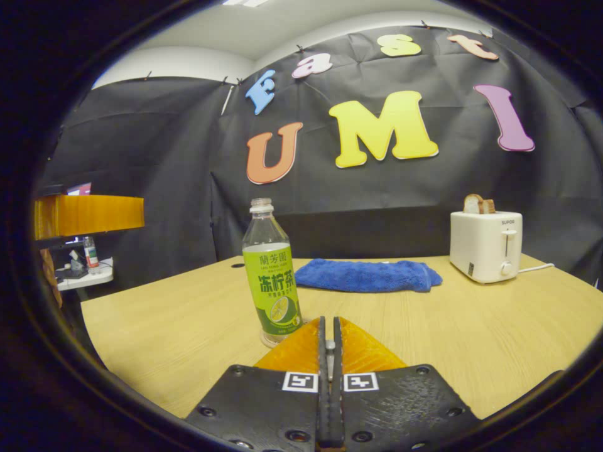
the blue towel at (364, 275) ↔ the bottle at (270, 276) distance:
331mm
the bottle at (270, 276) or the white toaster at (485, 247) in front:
the bottle
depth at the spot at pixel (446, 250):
558mm
